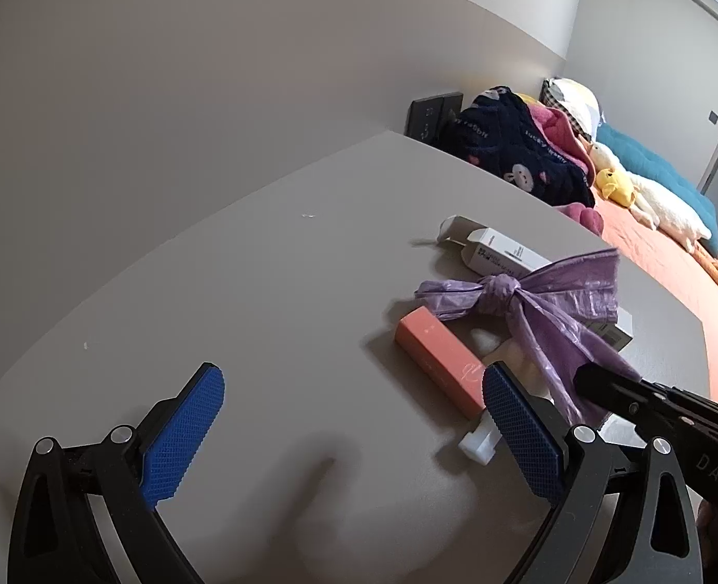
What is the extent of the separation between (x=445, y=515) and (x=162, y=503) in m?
0.135

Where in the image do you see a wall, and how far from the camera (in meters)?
[146, 110], 0.142 meters

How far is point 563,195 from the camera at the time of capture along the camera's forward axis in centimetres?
40.0

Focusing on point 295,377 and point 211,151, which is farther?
point 211,151

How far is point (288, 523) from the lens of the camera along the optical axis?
113 mm

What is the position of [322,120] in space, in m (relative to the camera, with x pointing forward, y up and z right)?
(0.278, 0.166, -0.035)

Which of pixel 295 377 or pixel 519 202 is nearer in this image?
pixel 295 377

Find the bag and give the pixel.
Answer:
(525, 297)

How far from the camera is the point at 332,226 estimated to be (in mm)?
241

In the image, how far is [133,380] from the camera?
14.4cm

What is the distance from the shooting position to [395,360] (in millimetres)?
173

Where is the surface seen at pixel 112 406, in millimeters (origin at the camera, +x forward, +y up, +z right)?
(131, -65, -137)

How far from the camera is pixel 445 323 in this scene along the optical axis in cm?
19.1

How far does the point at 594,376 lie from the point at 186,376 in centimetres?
20.9

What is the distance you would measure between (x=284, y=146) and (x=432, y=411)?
0.796 ft

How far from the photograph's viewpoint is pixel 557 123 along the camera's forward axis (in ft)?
1.364

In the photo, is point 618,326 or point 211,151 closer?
point 618,326

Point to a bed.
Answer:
(664, 260)

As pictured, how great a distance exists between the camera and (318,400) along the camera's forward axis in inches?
6.06

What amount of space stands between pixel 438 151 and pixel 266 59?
0.239m
